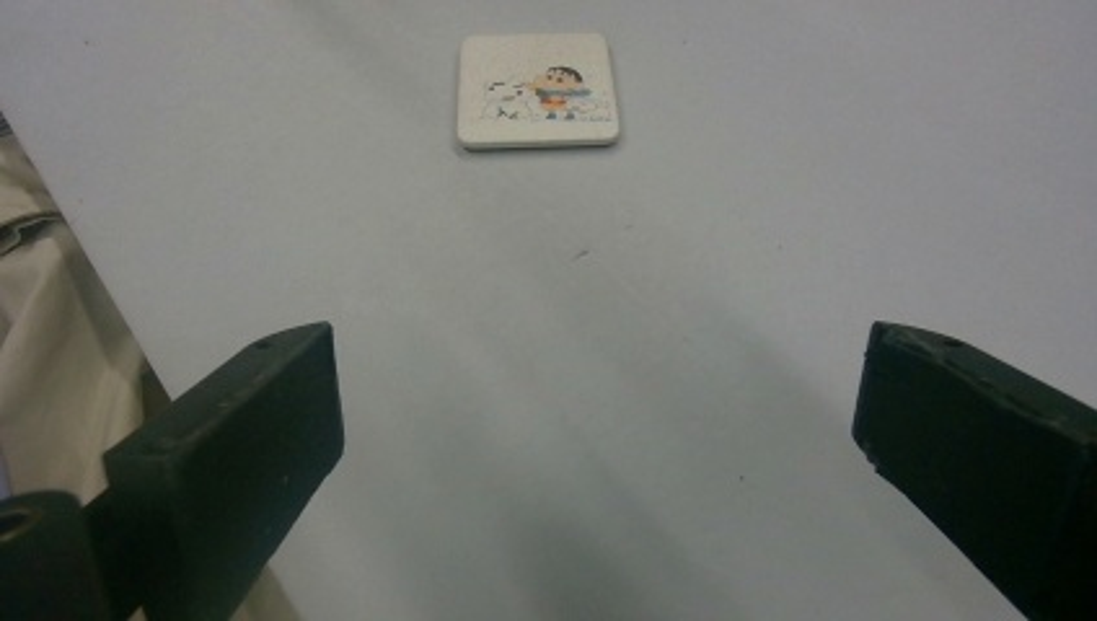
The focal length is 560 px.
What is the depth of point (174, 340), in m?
0.166
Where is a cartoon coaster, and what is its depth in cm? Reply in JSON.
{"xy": [534, 91], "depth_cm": 20.6}
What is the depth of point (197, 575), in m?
0.061
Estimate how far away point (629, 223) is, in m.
0.186
